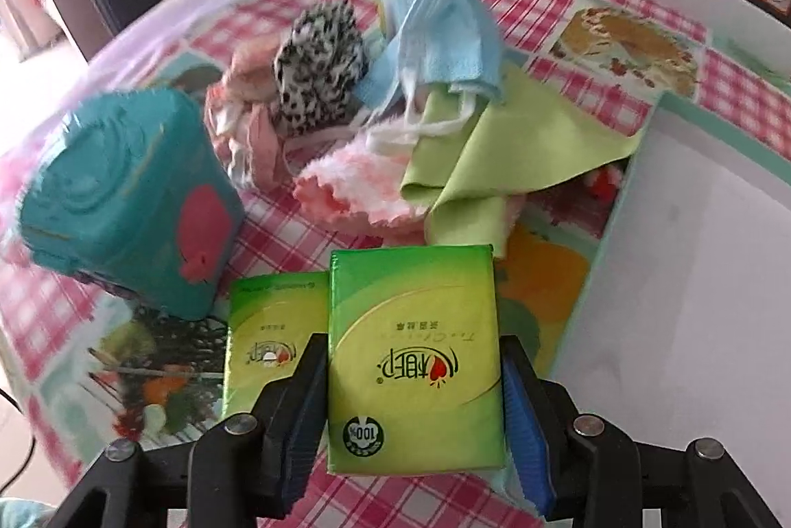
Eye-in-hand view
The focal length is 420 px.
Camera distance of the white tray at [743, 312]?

About 166 millimeters.

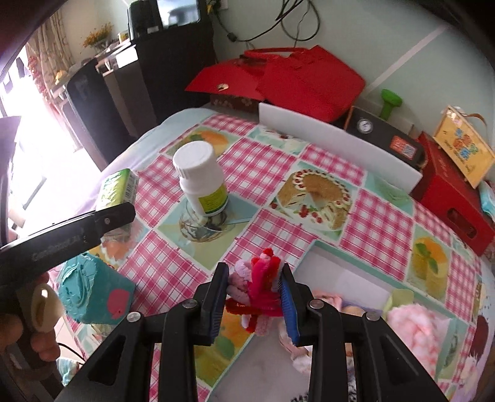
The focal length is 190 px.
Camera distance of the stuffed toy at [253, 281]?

About 98 millimeters.

